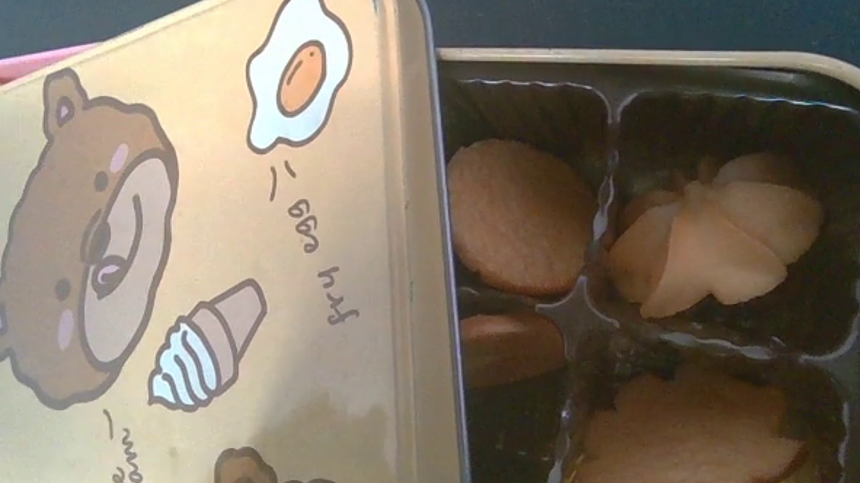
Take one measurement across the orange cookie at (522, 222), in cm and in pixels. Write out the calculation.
Real size ~ 3.0 cm
Edge pixels: (522, 143), (522, 293)
Size in pixels = 293 - 143 = 150 px
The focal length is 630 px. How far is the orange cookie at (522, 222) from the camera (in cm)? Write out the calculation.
Distance from the camera = focal length * real size / size in pixels = 630 * 3.0 / 150 = 12.6 cm
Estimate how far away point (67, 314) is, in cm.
15.4
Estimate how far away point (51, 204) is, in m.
0.167
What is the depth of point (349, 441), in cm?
10.6
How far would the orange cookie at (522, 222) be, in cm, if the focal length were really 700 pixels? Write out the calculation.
Distance from the camera = focal length * real size / size in pixels = 700 * 3.0 / 150 = 14.0 cm
